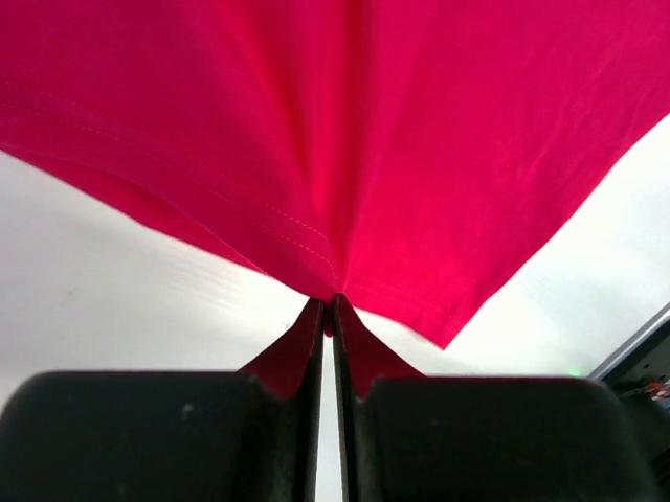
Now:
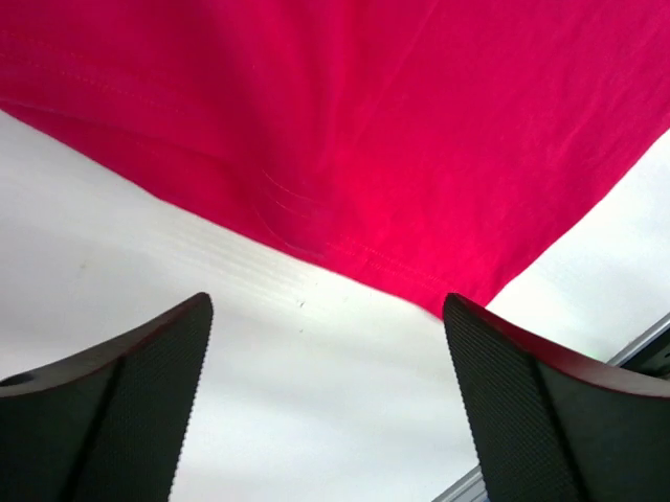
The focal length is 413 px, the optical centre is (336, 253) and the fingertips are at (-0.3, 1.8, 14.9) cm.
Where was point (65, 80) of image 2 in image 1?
[63, 125]
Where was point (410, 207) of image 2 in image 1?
[391, 229]
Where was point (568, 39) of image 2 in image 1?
[530, 70]
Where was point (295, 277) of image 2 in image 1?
[279, 299]
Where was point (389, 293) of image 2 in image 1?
[373, 312]
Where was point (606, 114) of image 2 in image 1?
[570, 137]
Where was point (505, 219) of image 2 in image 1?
[481, 238]
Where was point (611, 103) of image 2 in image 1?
[574, 127]
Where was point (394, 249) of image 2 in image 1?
[376, 270]
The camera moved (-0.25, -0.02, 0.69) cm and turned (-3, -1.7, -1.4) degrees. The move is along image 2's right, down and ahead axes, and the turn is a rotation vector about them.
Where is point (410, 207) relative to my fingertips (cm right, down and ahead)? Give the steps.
Same point in image 1: (391, 229)
Lens distortion: small
Corrected for the turn = (391, 229) rotated by (3, 1.7, 1.4) degrees = (405, 209)
Shift in x = 405 - 410 = -5 px, too small to triangulate
Depth by eye ≈ 21.1 cm
Right of the camera = (x - centre x) × depth / focal length = (410 - 336) × 21.1 / 413 = 3.8 cm
Down from the camera = (y - centre y) × depth / focal length = (207 - 253) × 21.1 / 413 = -2.4 cm
Offset = (right, down, depth) - fingertips = (3.8, -2.4, 21.1) - (-0.3, 1.8, 14.9) = (4.1, -4.2, 6.2) cm
Between the fingers? no
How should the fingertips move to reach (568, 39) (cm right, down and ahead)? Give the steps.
Same point in image 1: (530, 70)
Lens distortion: small, but the point shifts too little to triangulate reliably
Depth by eye ≈ 17.9 cm
Right of the camera ≈ 10.3 cm
Down from the camera ≈ -9.4 cm
Offset = (right, down, depth) - fingertips = (10.3, -9.4, 17.9) - (-0.3, 1.8, 14.9) = (10.6, -11.2, 3.0) cm
Between the fingers? no
